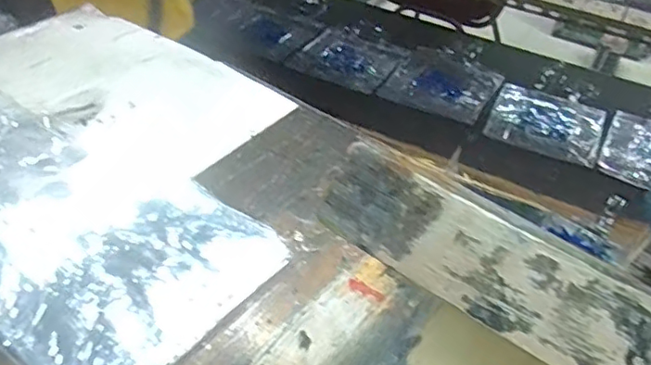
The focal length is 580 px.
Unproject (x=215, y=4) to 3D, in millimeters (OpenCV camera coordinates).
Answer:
(-337, -547, 1782)

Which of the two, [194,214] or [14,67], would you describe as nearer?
[194,214]

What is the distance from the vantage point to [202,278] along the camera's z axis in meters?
0.592

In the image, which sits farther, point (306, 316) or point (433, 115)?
point (433, 115)

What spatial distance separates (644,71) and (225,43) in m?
1.896

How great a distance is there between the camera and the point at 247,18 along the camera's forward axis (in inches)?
67.84

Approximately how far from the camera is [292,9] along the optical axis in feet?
5.826

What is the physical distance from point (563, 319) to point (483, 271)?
2.9cm

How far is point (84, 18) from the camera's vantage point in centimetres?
98.2

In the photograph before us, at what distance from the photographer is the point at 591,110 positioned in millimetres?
1459

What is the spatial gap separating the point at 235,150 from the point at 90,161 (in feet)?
0.575

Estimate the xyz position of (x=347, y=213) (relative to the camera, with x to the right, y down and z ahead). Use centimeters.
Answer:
(0.9, 1.2, 23.0)

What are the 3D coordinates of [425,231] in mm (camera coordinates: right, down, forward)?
(37, 18, 215)

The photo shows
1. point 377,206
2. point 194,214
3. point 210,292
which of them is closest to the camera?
point 377,206

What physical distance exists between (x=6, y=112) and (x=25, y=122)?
0.031 m

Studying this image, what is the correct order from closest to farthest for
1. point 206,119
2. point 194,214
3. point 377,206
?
point 377,206
point 194,214
point 206,119

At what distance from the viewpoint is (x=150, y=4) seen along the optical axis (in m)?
1.171

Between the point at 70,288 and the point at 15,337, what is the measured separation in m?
0.064

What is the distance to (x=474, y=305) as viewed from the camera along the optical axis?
0.205 meters

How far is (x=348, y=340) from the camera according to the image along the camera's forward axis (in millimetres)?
547

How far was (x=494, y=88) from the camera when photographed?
149.5 centimetres

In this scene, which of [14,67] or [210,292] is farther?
[14,67]

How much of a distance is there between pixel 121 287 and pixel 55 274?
68 millimetres
